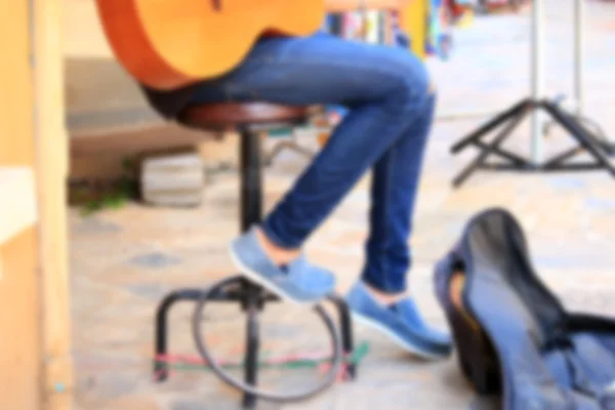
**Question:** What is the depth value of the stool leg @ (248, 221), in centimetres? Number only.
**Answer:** 321.3

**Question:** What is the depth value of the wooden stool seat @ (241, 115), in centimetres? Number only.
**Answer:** 297.6

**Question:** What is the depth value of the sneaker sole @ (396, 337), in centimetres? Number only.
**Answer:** 331.0

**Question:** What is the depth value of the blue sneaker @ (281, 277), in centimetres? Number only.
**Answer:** 305.5

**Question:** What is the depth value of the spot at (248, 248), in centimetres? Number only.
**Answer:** 305.8

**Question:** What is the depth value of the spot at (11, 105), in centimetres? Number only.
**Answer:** 228.2

